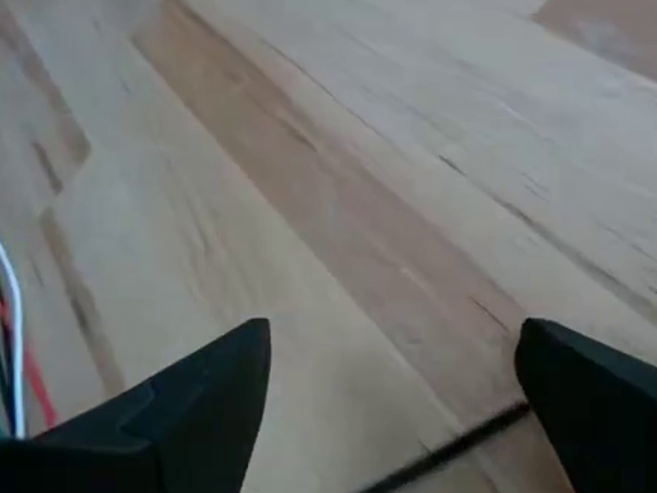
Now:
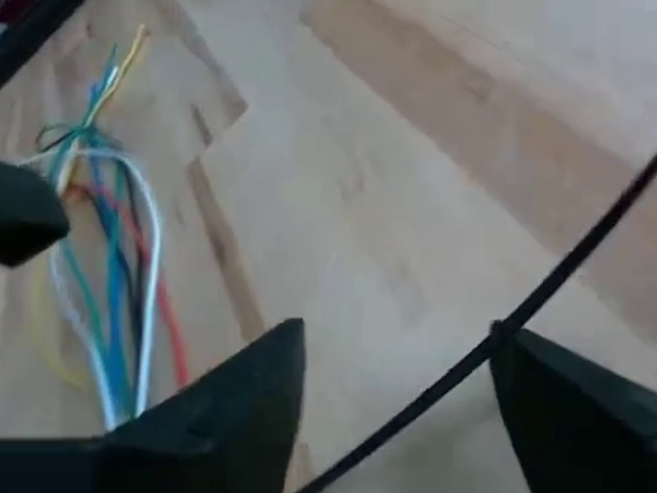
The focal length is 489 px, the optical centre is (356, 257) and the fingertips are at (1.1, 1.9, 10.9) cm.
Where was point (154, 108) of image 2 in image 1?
out of view
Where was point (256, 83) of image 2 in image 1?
[96, 120]
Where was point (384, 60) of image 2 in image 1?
[216, 97]
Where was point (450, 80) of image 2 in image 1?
[278, 124]
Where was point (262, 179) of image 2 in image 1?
[114, 238]
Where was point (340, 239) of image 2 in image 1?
[193, 310]
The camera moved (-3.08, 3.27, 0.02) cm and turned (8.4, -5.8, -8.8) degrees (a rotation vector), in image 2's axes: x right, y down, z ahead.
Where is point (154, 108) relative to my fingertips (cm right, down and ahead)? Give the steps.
In image 1: out of view, so can't triangulate
Estimated depth ≈ 22.8 cm
Right of the camera = (x - centre x) * depth / focal length = (154 - 356) * 22.8 / 489 = -9.4 cm
Down from the camera = (y - centre y) * depth / focal length = (108 - 257) * 22.8 / 489 = -6.9 cm
Offset = (right, down, depth) - fingertips = (-9.4, -6.9, 22.8) - (1.1, 1.9, 10.9) = (-10.5, -8.8, 11.9) cm
Between the fingers? no
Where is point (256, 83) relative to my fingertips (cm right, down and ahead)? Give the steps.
In image 1: (96, 120)
Lens distortion: small
Without the rotation = (96, 120) rotated by (-8.4, 5.8, 8.8) degrees = (180, 168)
Parallax in y = 168 - 83 = 85 px
Pixels from centre = 168 - 257 = -89 px
Depth = (focal length * move down - pixels from centre * move ahead) / parallax = (489 * 3.27 - (-89) * 0.02) / 85 = (1599.03 - (-1.78)) / 85 = 1600.81 / 85 = 18.8 cm
Right of the camera = (x - centre x) * depth / focal length = (256 - 356) * 18.8 / 489 = -3.8 cm
Down from the camera = (y - centre y) * depth / focal length = (83 - 257) * 18.8 / 489 = -6.7 cm
Offset = (right, down, depth) - fingertips = (-3.8, -6.7, 18.8) - (1.1, 1.9, 10.9) = (-4.9, -8.6, 7.9) cm
Between the fingers? no
